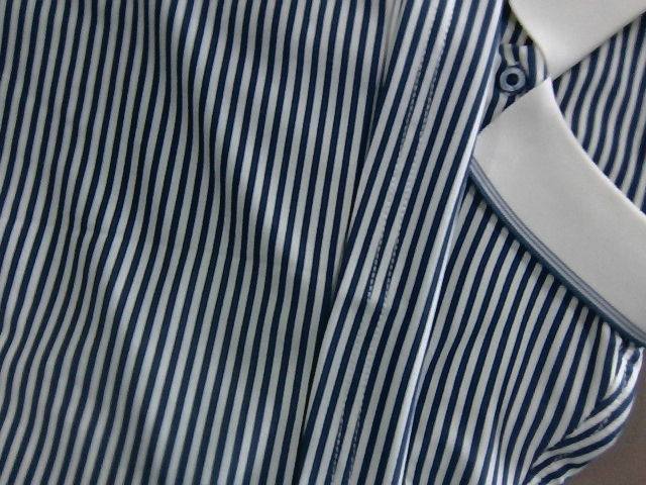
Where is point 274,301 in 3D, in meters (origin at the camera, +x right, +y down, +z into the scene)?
(-0.020, 0.025, 0.190)

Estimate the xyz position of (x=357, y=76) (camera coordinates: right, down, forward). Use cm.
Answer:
(1.4, -6.7, 19.1)

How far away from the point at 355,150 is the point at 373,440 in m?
0.116

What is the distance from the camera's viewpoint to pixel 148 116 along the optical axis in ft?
0.644

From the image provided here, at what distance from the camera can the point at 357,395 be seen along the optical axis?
0.605ft

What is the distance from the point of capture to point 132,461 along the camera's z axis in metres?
0.185

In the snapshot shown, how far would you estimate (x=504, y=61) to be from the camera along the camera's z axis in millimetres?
192

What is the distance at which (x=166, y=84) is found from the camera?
0.196m

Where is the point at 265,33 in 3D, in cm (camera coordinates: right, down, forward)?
(-2.4, -8.6, 19.4)

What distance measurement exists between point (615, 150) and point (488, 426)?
125 mm

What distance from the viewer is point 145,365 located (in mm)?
188

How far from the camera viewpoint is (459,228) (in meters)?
0.191

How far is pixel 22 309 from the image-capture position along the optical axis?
19.4cm

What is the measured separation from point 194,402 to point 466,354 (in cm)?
11.2

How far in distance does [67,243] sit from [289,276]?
9.4 cm

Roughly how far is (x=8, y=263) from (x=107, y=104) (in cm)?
7.8

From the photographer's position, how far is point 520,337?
191 mm

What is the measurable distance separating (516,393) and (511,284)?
0.045 meters
